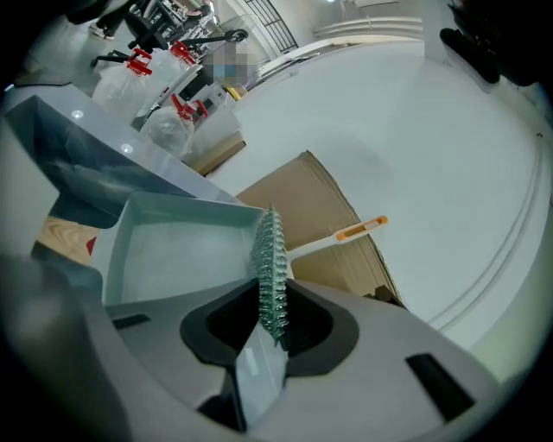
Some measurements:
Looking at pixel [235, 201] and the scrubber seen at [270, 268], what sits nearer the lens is the scrubber seen at [270, 268].
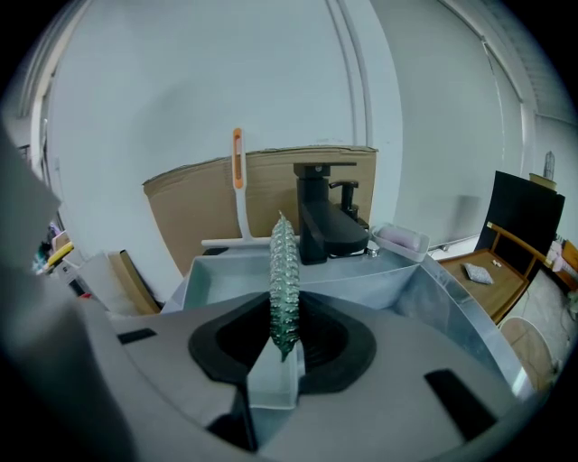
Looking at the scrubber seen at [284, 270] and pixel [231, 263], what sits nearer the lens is the scrubber seen at [284, 270].
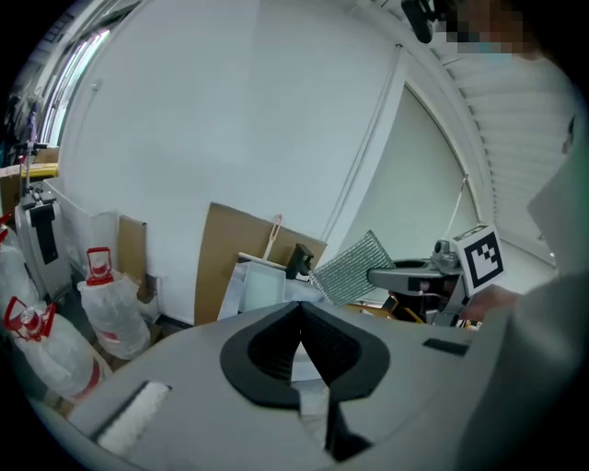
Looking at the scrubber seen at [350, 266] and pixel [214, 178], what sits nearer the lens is the scrubber seen at [350, 266].
